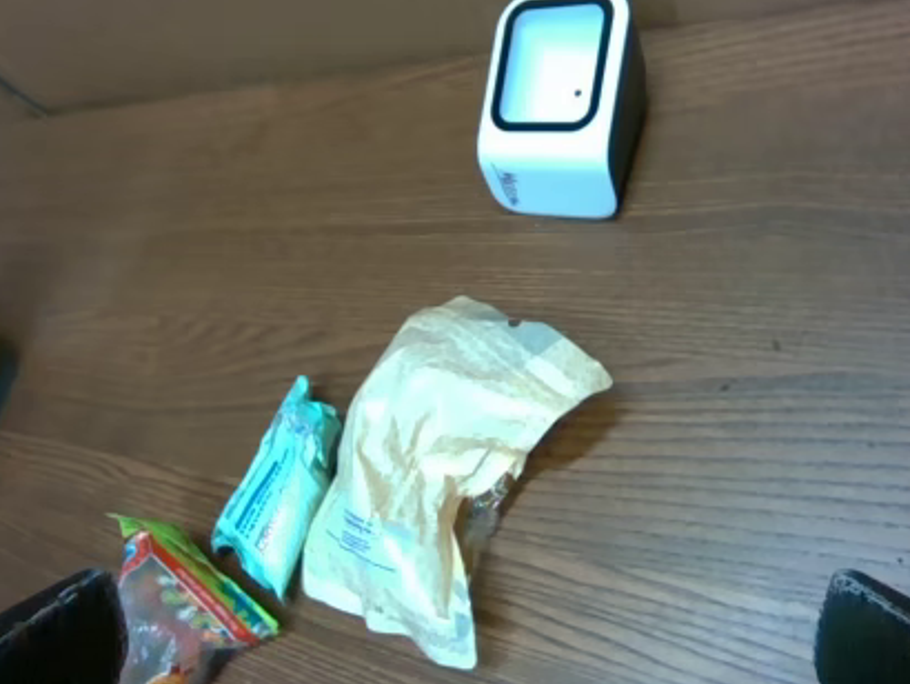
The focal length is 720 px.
Left or right of the claw is the blue wrapper? Reply in plain English.
Answer: Left, as far as I can tell.
How far forward along the gripper's pointing direction does the packet located at 480,378 sit relative to the gripper's fingertips? I need it in centimetres. Round it. Reply in plain English.
Answer: The packet located at 480,378 is 28 cm ahead.
If the end effector travels 10 cm straight along where it's pointed, does it stop short of the blue wrapper? (yes/no)
Answer: Yes.
